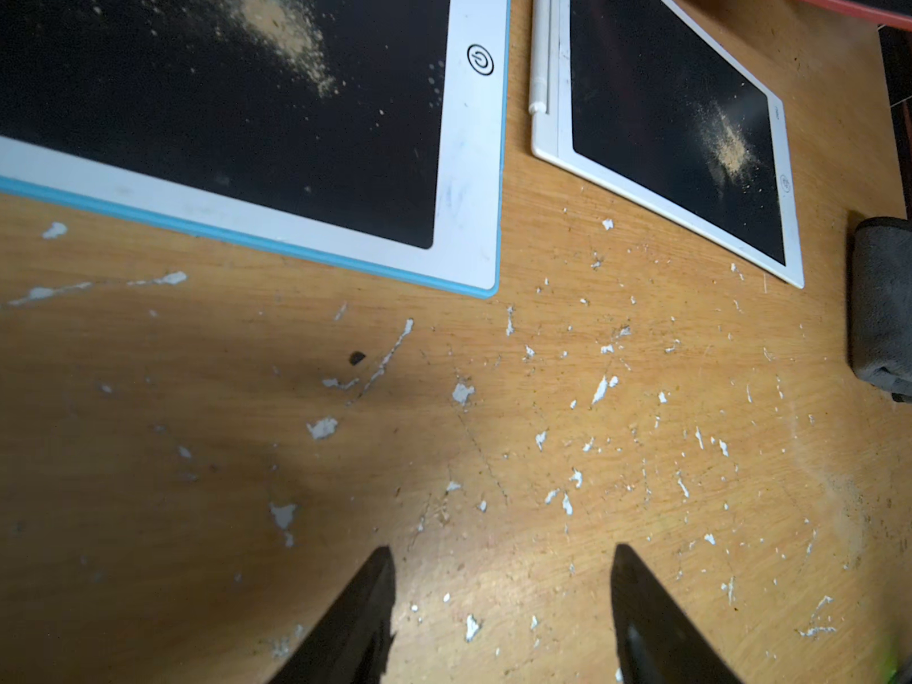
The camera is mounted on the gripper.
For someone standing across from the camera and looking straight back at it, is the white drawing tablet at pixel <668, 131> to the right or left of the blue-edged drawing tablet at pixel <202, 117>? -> left
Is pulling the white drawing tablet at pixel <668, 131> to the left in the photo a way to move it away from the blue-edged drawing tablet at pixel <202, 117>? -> no
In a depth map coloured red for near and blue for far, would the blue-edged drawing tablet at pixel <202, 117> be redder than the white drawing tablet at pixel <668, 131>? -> yes
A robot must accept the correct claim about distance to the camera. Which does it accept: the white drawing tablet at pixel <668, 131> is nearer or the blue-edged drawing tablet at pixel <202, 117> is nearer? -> the blue-edged drawing tablet is nearer
